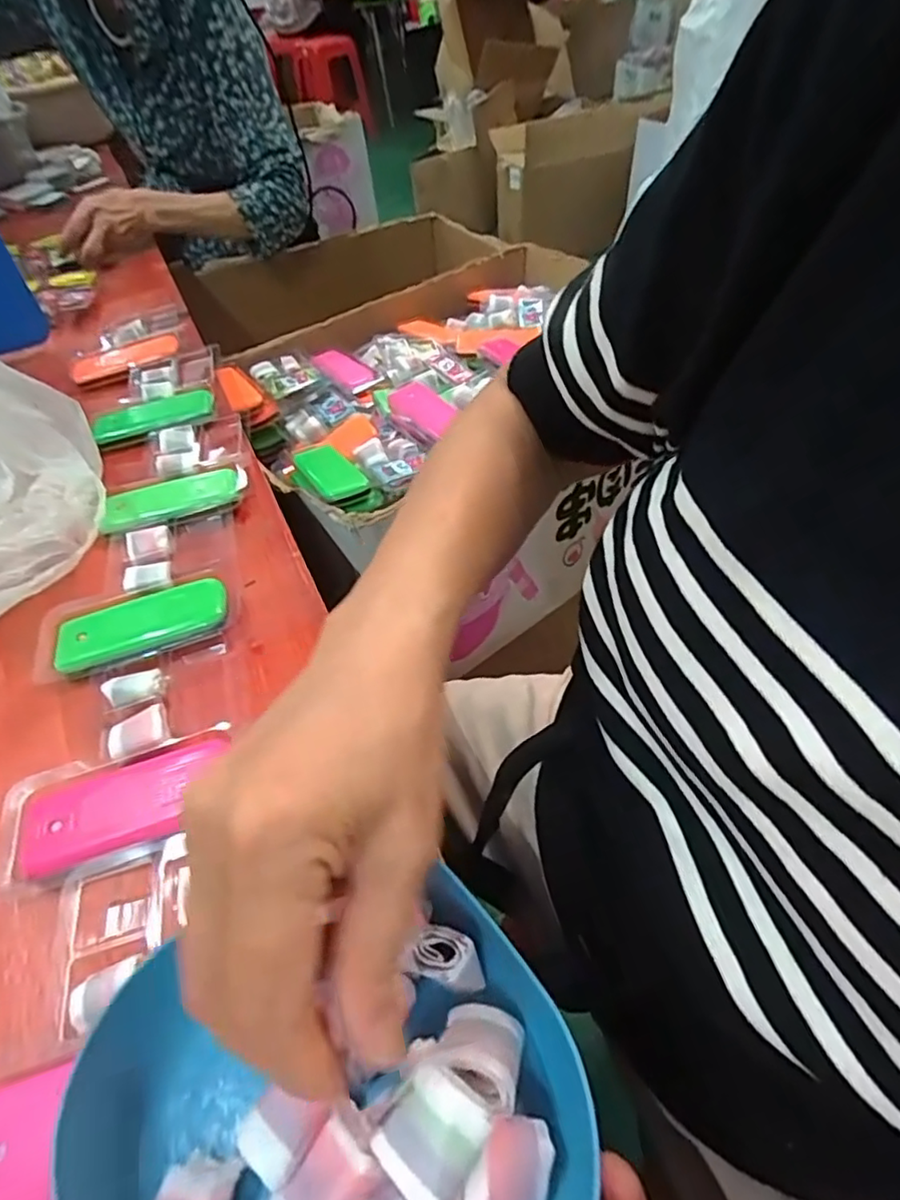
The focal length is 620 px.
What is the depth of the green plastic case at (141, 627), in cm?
38.8
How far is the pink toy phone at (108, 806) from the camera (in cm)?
30.9
